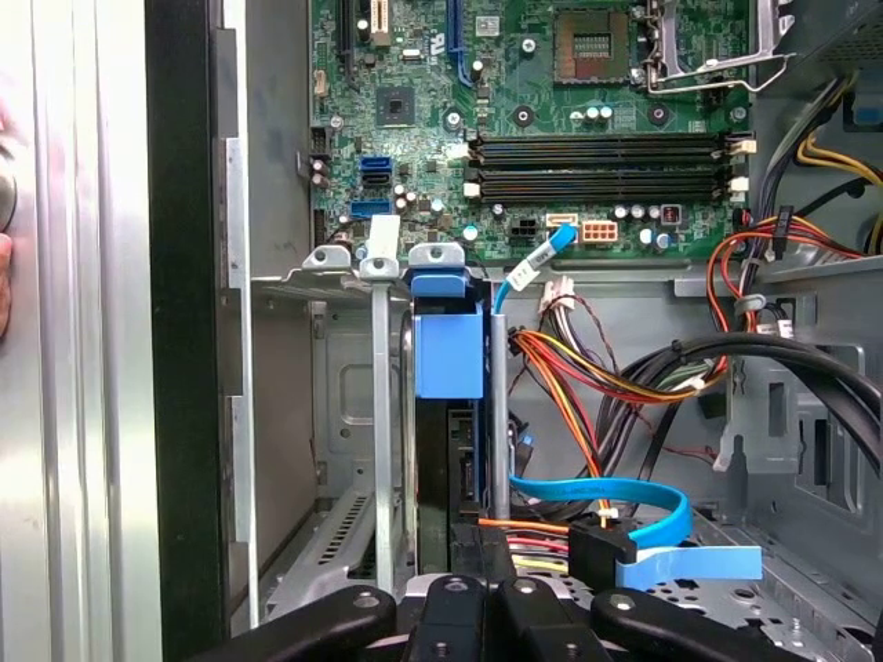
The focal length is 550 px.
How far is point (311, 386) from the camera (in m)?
0.32
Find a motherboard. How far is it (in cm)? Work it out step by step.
Position in the image: (494, 123)
Edge pixels: (312, 131), (748, 131)
Size in the image = 748 - 312 = 436 px
Physical size ≈ 23.6 cm
Depth = focal length × physical size / size in the image = 550 × 23.6 / 436 = 29.8 cm
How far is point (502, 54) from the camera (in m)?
0.30
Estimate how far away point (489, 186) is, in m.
0.30
